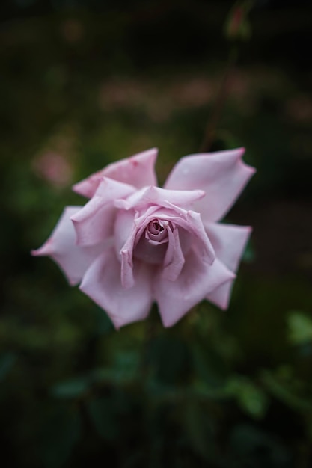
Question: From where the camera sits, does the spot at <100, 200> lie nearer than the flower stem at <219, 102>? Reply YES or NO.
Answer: YES

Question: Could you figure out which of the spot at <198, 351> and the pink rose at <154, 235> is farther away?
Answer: spot at <198, 351>

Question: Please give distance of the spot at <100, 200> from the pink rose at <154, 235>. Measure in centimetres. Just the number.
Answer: 3.0

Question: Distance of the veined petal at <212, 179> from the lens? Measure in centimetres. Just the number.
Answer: 33.8

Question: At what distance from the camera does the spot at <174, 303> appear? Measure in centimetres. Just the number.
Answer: 32.0

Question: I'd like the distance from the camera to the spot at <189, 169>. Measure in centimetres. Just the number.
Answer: 33.4

